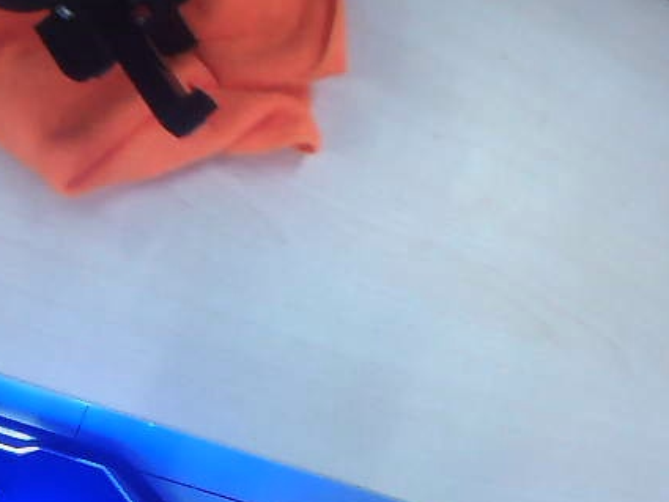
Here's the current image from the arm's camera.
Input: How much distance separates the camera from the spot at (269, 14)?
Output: Roughly 32.4 centimetres from the viewpoint.
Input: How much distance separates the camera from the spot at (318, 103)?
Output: 36.1 centimetres, roughly.
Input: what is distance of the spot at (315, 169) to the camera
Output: Around 35.7 centimetres.
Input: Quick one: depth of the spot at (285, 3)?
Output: It's 32.5 centimetres away.
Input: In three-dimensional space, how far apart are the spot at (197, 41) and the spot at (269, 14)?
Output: Around 3.6 centimetres, point to point.
